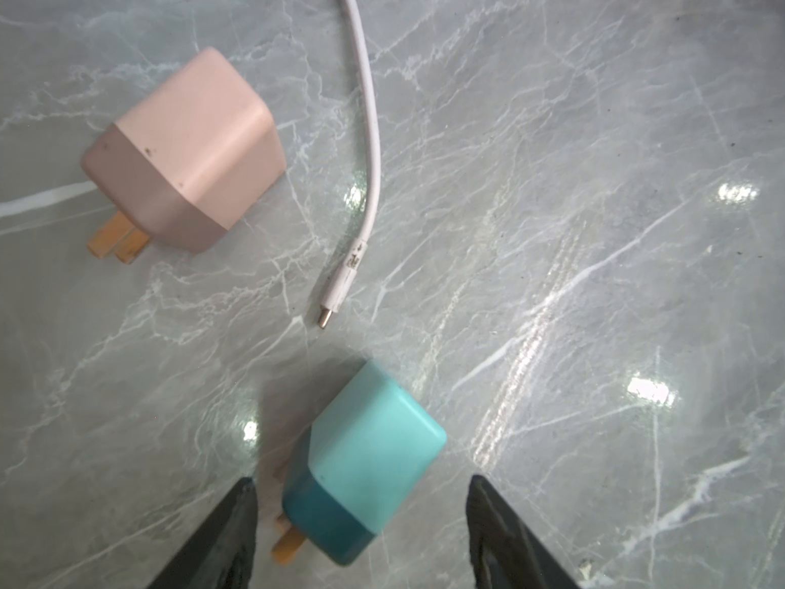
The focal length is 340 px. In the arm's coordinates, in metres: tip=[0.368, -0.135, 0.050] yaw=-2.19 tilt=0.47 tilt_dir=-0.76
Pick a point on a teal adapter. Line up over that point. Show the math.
Teal adapter: pixel (364, 464)
Where the gripper would land: (366, 492)
Offset right in the picture ≈ -0.001 m
Offset up in the picture ≈ 0.008 m
Picture right, in the arm's axes = (cos(yaw), sin(yaw)) = (cos(-2.19), sin(-2.19)) = (-0.580, -0.814)
Picture up, in the arm's axes = (-sin(yaw), cos(yaw)) = (0.814, -0.580)
Move = offset right × picture right + offset up × picture up = -0.001 × (-0.580, -0.814) + 0.008 × (0.814, -0.580) = (0.007, -0.004) m
New position = tip + move = (0.368, -0.135) + (0.007, -0.004) = (0.375, -0.139) m
Distance to move = √(0.007² + (-0.004)²) = 0.008 m
Lined up before the move (within 0.02 m)? 0.008 < 0.02, so yes
